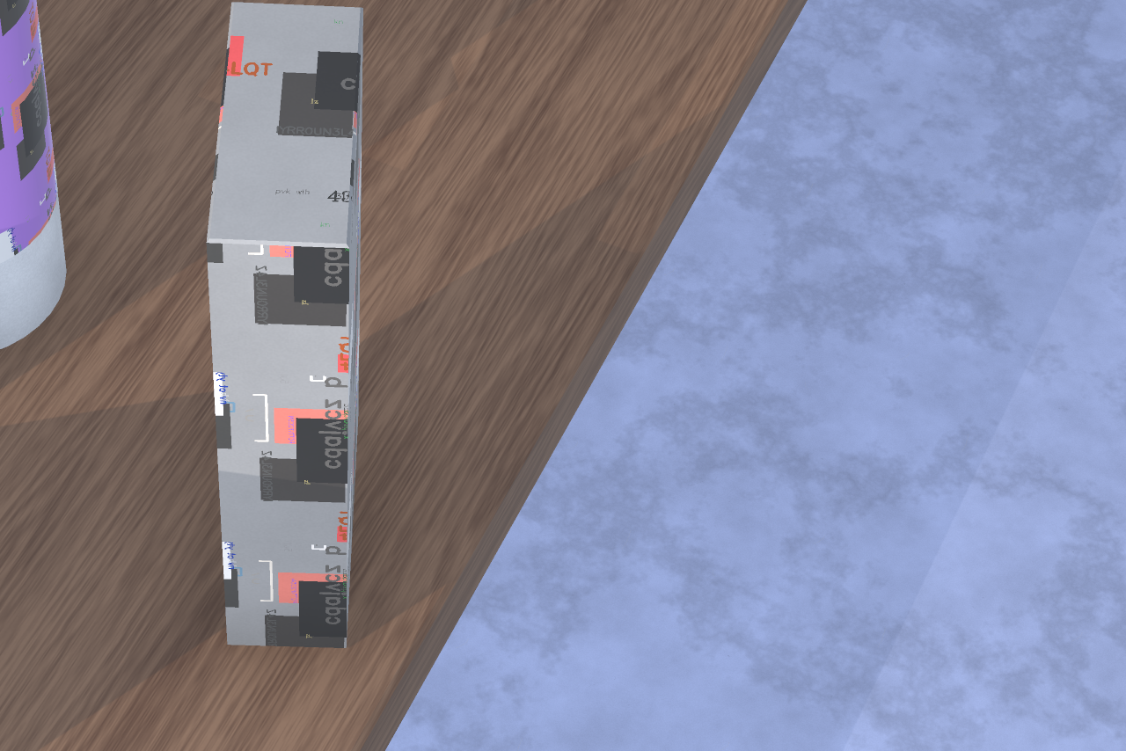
Question: Check the photo: how much farther is the spot at [197, 276] than the box seen at [287, 318] in inches? Return JSON.
Answer: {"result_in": 8.4}

Question: please estimate depth for the spot at [603, 28]
(Unit: inches) Return JSON.
Answer: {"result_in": 39.8}

Question: Is the spot at [92, 610] located more distant from the camera compared to the spot at [670, 377]? Return JSON.
Answer: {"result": false}

Question: I need the actual distance from the box seen at [287, 318] to the spot at [318, 402], not the on-screen one. (Unit: inches) Return JSON.
Answer: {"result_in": 1.4}

Question: please estimate depth for the spot at [655, 283]
(Unit: inches) Return JSON.
Answer: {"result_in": 86.2}

